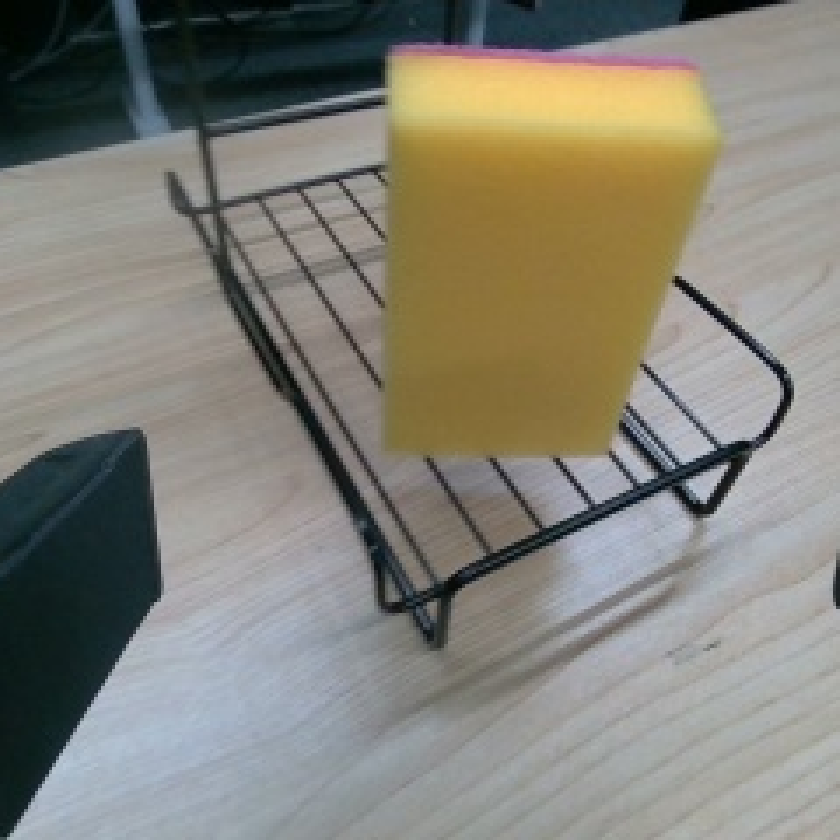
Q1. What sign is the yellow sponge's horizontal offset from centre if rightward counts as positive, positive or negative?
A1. Positive

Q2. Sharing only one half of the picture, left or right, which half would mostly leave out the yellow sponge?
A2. Left

